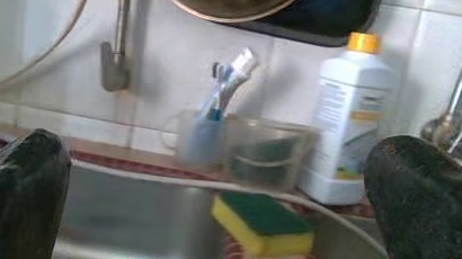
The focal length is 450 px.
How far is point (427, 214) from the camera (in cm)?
7.7
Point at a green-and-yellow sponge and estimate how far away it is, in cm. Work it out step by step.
Location: (265, 228)
Endpoints: (218, 221), (311, 231)
Size in pixels = √((311 - 218)² + (231 - 221)²) = 94 px
Real size ≈ 9.8 cm
Distance from the camera = focal length × real size / size in pixels = 450 × 9.8 / 94 = 46.9 cm
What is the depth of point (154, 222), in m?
0.641
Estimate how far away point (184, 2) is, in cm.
63.3
